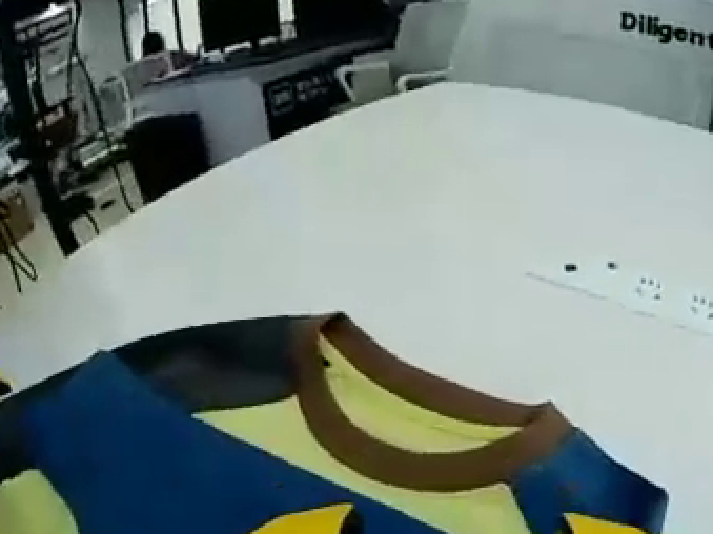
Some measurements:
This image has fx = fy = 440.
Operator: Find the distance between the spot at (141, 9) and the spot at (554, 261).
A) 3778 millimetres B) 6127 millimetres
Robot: B)
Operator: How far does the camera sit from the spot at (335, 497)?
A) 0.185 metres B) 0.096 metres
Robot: A)
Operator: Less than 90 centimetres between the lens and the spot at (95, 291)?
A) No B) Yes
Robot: B)
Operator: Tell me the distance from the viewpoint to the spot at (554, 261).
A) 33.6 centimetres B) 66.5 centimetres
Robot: A)
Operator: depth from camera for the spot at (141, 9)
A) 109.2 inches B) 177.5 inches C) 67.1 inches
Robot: B)
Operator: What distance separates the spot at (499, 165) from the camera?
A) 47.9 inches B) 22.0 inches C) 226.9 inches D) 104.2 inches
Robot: B)
